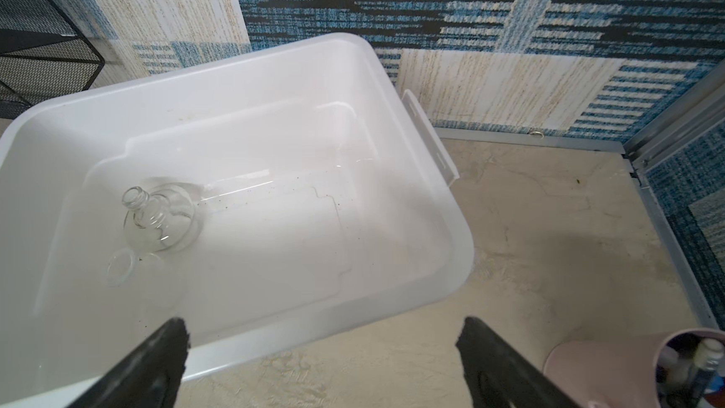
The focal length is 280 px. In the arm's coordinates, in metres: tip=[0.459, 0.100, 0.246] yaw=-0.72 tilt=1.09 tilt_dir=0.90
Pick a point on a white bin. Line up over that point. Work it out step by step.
White bin: pixel (335, 242)
Where the gripper would land: (340, 373)
Offset right in the image ≈ -0.002 m
Offset up in the image ≈ 0.126 m
Image right, in the arm's axes = (cos(yaw), sin(yaw)) = (cos(-0.72), sin(-0.72)) = (0.752, -0.659)
Image up, in the arm's axes = (-sin(yaw), cos(yaw)) = (0.659, 0.752)
Move = offset right · image right + offset up · image up = -0.002 · (0.752, -0.659) + 0.126 · (0.659, 0.752) = (0.082, 0.096) m
Target = tip + move = (0.459, 0.100) + (0.082, 0.096) = (0.541, 0.196) m
Length of the move = √(0.082² + 0.096²) = 0.126 m
Lined up before moving (within 0.02 m)? 0.126 ≥ 0.02, so no
